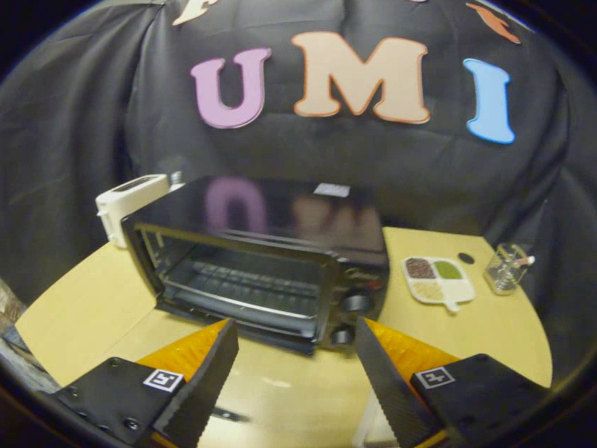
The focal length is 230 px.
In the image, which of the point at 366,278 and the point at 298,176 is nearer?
the point at 366,278

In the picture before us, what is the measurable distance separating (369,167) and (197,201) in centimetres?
47.0

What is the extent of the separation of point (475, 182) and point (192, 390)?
755mm

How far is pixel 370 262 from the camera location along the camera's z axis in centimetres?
18.9

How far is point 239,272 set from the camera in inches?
14.68

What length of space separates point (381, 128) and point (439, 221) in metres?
0.359

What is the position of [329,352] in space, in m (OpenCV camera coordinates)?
(0.043, 0.203, 0.274)

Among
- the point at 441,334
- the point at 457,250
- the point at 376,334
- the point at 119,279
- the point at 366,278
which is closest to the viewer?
the point at 376,334

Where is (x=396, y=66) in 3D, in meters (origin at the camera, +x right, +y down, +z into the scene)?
(0.245, -0.462, 0.422)

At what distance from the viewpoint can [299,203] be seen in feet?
0.980

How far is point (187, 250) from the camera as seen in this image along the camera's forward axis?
364 mm

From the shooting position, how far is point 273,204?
296 mm

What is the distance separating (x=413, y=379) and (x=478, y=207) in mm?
720

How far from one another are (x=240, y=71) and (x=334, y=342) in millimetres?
754

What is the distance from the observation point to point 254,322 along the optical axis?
28.9 cm

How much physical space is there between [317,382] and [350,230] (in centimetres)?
22.2

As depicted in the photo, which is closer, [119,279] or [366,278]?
[366,278]

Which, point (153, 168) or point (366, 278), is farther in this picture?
point (153, 168)

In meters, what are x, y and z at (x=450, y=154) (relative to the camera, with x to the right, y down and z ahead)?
(0.410, -0.221, 0.512)

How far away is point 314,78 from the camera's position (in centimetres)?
49.6

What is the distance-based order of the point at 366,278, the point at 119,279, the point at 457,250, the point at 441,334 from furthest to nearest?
1. the point at 457,250
2. the point at 119,279
3. the point at 441,334
4. the point at 366,278

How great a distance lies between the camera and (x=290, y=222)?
0.248m

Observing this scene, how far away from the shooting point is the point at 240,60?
50.3 cm
